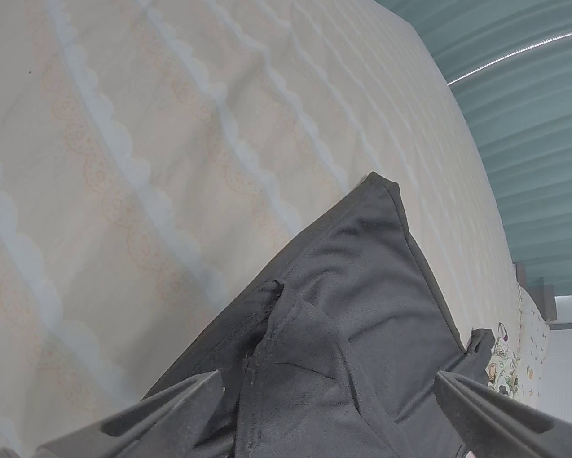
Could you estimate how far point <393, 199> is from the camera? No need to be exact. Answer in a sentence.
Point <393, 199> has a depth from the camera of 240 mm.
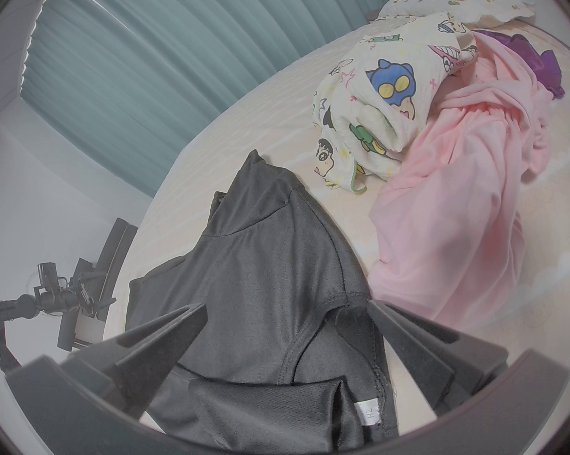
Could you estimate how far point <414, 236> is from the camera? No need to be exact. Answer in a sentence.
Point <414, 236> has a depth from the camera of 85 mm.
